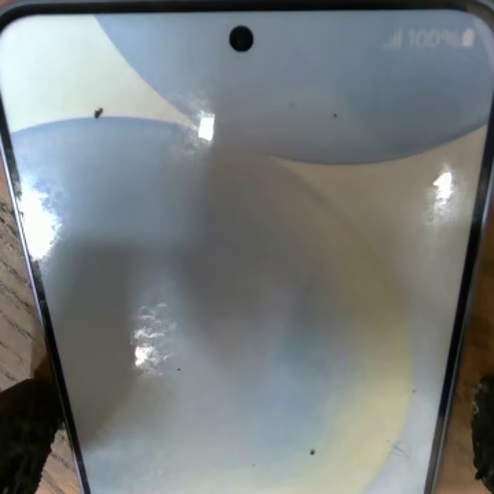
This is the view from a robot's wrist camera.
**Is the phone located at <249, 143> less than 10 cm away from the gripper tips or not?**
yes

